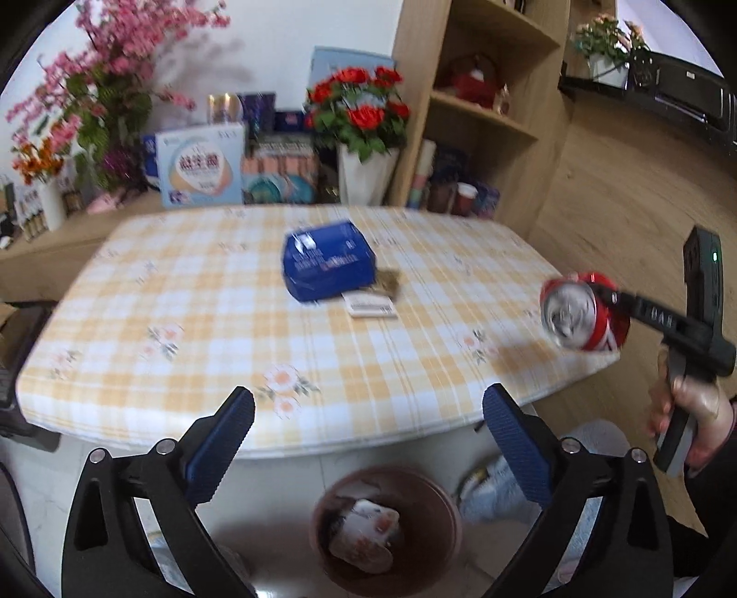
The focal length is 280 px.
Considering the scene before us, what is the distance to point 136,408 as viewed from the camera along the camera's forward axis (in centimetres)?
22.5

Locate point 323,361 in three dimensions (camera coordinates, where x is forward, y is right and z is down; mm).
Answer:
(334, -52, 68)

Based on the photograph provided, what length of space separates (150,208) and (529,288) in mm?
1081

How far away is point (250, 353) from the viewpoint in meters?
0.32

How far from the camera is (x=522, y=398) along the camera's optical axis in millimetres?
348

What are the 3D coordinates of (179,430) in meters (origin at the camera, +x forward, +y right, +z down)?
(0.232, -0.199, 0.133)

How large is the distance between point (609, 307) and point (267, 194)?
29.07 inches

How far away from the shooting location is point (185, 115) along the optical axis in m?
0.70

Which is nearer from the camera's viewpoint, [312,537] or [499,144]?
[312,537]

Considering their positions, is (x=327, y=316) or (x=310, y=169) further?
(x=310, y=169)

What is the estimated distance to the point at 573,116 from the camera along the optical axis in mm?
598

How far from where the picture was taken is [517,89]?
2.214 feet

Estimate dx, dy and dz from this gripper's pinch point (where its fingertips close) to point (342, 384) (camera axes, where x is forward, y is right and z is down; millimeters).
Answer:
(183, -27, 55)

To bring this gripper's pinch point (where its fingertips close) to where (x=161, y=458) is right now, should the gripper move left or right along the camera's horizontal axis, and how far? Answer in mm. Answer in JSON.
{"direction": "left", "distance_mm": 57}

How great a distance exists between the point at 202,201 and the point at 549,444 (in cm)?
89.4

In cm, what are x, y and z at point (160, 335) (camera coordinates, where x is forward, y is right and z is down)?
(30.9, -28.0, 4.1)

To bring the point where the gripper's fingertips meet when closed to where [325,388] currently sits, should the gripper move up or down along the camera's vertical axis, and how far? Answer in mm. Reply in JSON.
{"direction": "down", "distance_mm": 58}

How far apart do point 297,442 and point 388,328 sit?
20.1 cm

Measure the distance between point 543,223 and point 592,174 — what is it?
0.28 m

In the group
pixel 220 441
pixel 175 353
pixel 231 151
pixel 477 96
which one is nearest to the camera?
pixel 220 441

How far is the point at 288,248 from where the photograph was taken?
46.3cm

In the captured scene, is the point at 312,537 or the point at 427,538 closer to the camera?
the point at 312,537

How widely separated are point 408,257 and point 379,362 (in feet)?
0.92

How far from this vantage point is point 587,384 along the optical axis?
672 millimetres

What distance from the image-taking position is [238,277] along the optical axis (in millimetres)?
428

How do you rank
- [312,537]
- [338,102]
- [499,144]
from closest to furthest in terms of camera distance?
[312,537] → [338,102] → [499,144]

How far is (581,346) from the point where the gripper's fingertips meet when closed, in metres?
0.17
